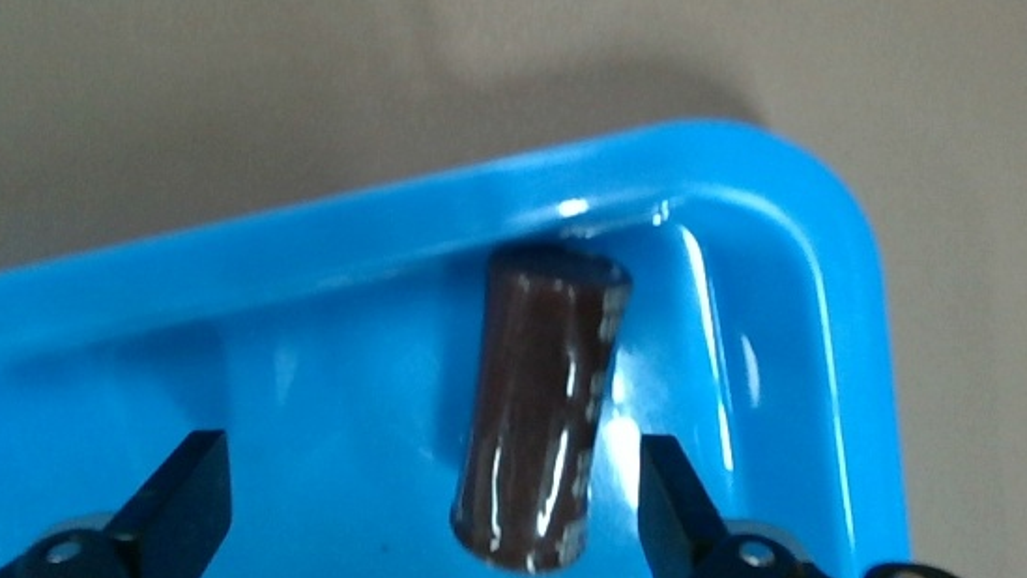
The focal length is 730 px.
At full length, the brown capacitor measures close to seven centimetres.
